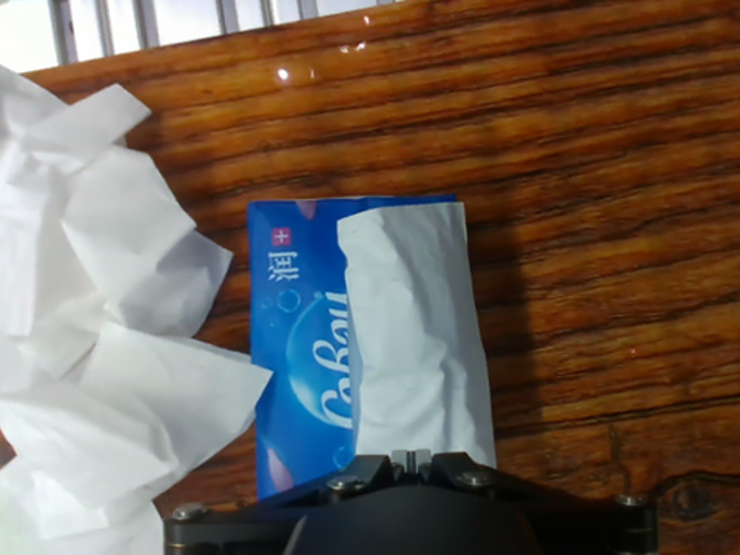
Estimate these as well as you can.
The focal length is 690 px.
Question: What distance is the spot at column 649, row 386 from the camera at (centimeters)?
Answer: Its depth is about 35.2 centimeters.

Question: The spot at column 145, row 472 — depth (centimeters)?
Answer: Roughly 27.8 centimeters from the viewpoint.

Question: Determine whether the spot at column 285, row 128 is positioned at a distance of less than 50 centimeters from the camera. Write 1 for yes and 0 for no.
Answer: 1

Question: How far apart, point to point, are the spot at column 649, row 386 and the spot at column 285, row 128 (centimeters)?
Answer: They're about 22.8 centimeters apart.

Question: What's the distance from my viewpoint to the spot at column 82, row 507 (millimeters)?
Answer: The spot at column 82, row 507 sits about 338 millimeters away.

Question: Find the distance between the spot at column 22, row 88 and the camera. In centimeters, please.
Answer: It's about 34.8 centimeters away.

